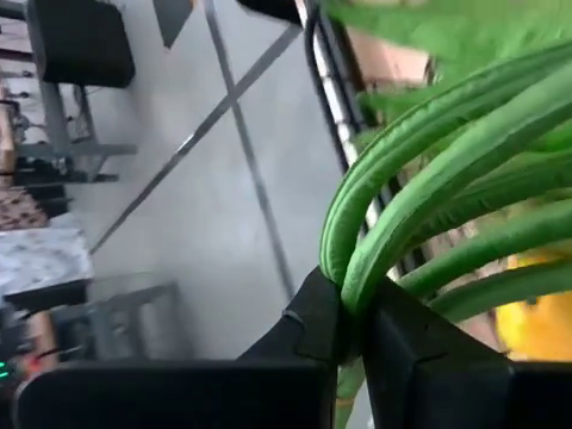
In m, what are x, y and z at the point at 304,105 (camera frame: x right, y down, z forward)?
(0.079, -0.450, 1.599)

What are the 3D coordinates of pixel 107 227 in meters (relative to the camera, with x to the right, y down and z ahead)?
(-1.727, 0.123, 3.915)

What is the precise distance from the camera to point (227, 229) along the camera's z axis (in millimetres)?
2197

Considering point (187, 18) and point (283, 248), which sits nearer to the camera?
point (283, 248)

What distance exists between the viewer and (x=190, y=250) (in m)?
2.60

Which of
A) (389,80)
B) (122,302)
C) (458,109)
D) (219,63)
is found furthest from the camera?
(122,302)

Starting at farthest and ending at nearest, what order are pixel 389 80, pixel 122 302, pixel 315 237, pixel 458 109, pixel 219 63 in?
pixel 122 302 → pixel 219 63 → pixel 315 237 → pixel 389 80 → pixel 458 109

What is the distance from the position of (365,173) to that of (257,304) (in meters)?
2.01

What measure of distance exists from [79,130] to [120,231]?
0.93 m

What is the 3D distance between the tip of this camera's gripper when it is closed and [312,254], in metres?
1.56

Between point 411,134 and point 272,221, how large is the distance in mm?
1775

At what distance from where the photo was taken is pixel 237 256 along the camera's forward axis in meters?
2.14

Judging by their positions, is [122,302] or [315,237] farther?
[122,302]

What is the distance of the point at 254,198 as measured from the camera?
1956 millimetres

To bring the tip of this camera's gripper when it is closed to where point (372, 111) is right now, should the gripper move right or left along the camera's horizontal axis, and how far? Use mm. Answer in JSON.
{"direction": "right", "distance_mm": 46}

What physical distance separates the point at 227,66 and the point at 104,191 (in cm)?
242.2

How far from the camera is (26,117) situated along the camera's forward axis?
337.3 cm

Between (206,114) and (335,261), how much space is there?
2.27 m

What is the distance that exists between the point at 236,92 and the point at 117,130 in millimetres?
1883

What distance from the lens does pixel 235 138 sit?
203.7 cm

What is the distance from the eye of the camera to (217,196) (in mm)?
2244

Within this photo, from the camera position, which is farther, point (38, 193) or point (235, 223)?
point (38, 193)

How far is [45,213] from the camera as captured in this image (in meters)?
3.97

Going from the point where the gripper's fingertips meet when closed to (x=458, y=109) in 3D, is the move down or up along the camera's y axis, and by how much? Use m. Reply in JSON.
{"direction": "up", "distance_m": 0.044}

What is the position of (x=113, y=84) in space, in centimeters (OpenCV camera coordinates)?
(-131.4, -100.3, 308.1)

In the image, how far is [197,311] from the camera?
2613mm

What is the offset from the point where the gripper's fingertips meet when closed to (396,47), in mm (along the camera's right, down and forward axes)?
(61, -143, 169)
